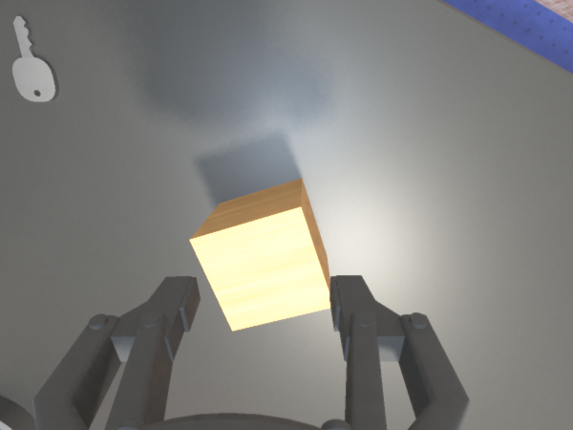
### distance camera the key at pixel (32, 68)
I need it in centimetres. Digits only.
18.4

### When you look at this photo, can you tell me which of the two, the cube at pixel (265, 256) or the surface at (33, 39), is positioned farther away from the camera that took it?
surface at (33, 39)

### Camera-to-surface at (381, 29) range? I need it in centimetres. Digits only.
17.0

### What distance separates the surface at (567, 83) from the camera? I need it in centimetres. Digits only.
17.4

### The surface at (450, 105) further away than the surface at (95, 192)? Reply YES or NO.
NO

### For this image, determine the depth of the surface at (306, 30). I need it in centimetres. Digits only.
17.2

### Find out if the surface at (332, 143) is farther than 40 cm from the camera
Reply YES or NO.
NO

